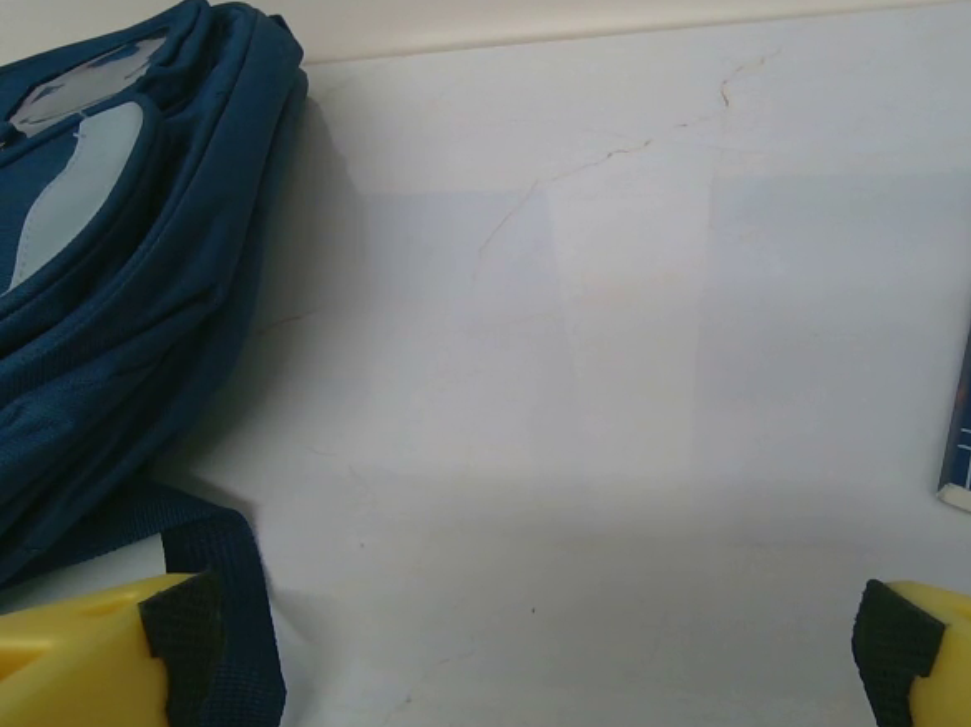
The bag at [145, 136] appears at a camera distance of 19.9 centimeters.
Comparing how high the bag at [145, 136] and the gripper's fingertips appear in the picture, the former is higher.
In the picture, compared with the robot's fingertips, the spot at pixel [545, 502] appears higher.
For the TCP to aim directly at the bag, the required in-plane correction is 12.1 centimeters to the left and 5.0 centimeters up.
